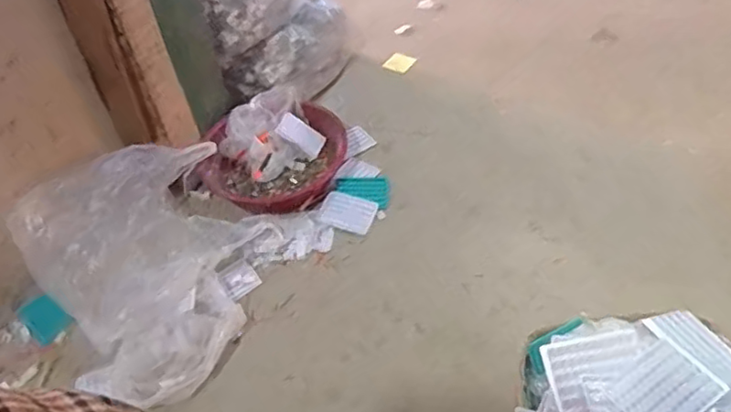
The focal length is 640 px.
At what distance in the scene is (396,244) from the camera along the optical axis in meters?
1.45

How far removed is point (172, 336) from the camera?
1.21 metres

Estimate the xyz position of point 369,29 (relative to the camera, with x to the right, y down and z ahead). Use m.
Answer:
(0.012, -0.581, 2.103)

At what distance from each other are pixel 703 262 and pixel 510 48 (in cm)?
89.2

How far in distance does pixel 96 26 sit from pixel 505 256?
3.302 ft

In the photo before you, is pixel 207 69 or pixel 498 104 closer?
pixel 207 69

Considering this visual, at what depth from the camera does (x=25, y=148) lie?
1.30 meters

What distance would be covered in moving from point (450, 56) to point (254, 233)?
0.91 meters

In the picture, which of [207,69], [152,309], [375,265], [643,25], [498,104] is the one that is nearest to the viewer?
[152,309]

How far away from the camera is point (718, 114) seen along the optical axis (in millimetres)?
1703

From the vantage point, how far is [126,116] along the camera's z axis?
4.859ft

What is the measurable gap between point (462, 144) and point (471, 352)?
24.29 inches

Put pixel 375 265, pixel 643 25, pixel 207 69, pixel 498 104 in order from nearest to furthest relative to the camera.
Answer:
pixel 375 265
pixel 207 69
pixel 498 104
pixel 643 25

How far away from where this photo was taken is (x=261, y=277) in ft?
4.59

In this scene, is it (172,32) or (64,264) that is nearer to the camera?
(64,264)

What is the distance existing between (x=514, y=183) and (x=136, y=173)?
886 millimetres

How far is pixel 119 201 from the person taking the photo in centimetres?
132.9

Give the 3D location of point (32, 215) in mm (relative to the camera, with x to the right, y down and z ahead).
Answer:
(-655, 19, 1251)

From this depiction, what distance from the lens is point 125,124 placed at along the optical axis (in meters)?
1.50

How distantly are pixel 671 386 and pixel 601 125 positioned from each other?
3.273ft

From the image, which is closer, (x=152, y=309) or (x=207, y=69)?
(x=152, y=309)

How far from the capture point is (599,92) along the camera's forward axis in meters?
1.76

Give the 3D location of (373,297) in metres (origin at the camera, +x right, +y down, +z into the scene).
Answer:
(0.017, 0.191, 1.336)
